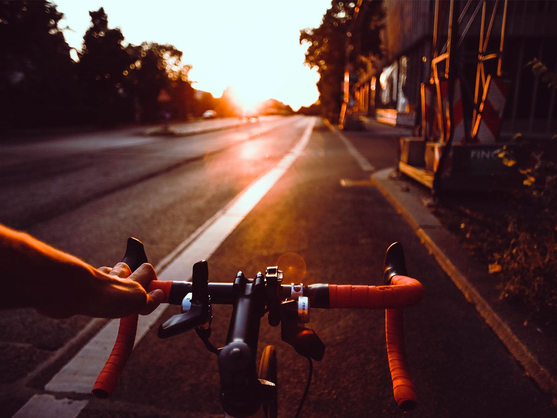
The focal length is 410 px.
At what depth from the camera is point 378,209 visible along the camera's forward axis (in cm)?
682

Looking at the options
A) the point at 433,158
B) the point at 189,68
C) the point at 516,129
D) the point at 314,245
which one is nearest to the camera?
the point at 314,245

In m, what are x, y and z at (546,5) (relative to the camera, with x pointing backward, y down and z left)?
(-20.47, -10.07, -13.24)

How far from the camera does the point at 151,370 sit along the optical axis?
2.68 metres

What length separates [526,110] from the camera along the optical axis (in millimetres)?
22562

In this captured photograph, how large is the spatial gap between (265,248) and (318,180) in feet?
15.9

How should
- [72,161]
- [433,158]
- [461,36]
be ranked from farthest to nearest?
[72,161]
[433,158]
[461,36]

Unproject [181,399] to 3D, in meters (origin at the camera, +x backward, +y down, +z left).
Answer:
(-2.42, 1.11, 0.57)

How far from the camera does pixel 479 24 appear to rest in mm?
20688

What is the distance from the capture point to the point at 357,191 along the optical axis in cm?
832

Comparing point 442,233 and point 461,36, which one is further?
point 461,36

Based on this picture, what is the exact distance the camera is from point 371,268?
425cm

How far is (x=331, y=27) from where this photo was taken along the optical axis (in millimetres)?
39500

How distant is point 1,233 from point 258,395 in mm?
612

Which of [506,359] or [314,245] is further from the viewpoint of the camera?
[314,245]

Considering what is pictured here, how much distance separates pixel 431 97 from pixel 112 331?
6.95 m

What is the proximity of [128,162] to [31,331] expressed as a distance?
9979 mm

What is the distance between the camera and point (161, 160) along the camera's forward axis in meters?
13.0

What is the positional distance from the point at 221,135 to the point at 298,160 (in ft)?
43.5

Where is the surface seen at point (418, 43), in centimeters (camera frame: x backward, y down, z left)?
(-2462, -983, -833)

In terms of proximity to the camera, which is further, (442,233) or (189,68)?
(189,68)

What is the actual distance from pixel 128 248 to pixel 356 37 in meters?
37.6

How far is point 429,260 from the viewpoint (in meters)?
4.47
